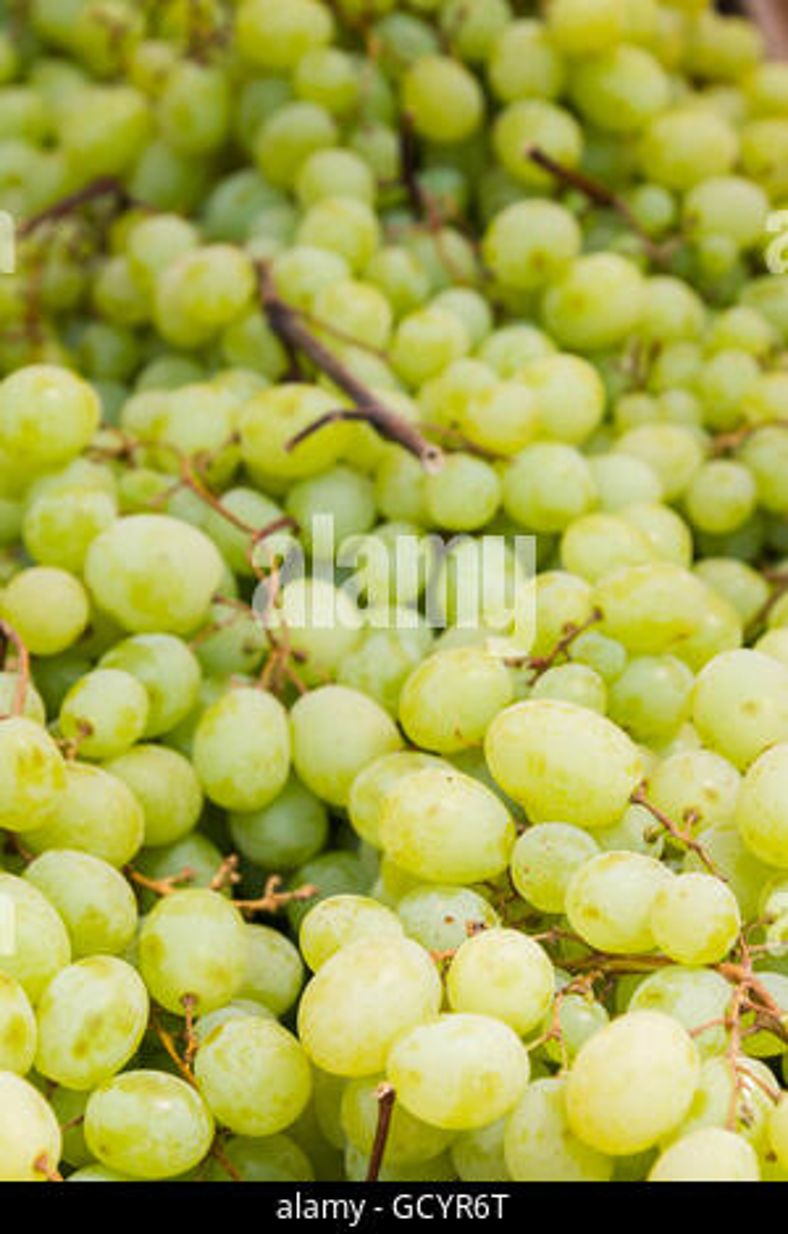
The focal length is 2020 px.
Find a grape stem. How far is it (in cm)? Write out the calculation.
Pixel: (340, 379)
Edge pixels: (256, 263), (426, 468)
Size in the image = sqrt((426 - 256)^2 + (468 - 263)^2) = 266 px
True size ≈ 5.3 cm
Distance = focal length * true size / size in the image = 2020 * 5.3 / 266 = 40.2 cm
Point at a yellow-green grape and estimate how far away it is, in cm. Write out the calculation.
Pixel: (563, 762)
Edge pixels: (489, 731), (631, 794)
Size in the image = sqrt((631 - 489)^2 + (794 - 731)^2) = 155 px
True size ≈ 2.3 cm
Distance = focal length * true size / size in the image = 2020 * 2.3 / 155 = 30.0 cm
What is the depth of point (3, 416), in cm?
36.7
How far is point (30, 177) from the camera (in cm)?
49.6
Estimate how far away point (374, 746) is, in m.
0.336
